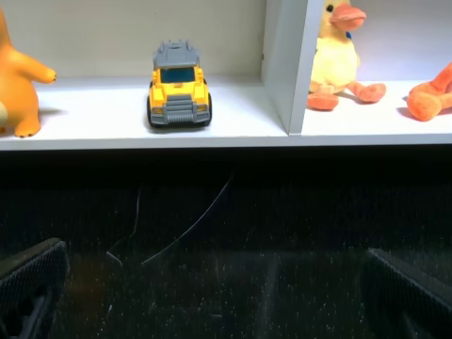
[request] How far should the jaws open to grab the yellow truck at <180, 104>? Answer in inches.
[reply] approx. 2 inches
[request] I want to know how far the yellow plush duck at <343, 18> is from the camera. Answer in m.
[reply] approx. 0.32 meters
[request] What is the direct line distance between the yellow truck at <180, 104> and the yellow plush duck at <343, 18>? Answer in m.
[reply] approx. 0.20 meters
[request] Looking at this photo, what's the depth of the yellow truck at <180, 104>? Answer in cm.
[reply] approx. 28 centimeters
